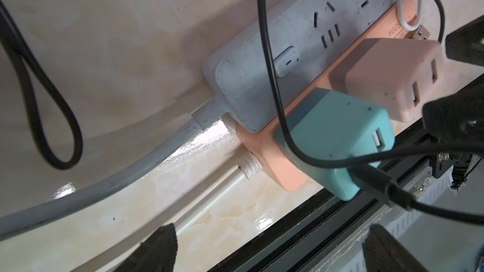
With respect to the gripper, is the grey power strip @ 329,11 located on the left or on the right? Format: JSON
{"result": "right"}

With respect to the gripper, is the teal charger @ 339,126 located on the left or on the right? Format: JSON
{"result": "right"}

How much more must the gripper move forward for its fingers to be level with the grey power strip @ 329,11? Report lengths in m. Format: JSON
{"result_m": 0.088}

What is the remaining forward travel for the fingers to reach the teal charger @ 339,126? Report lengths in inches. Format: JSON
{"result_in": 1.3}

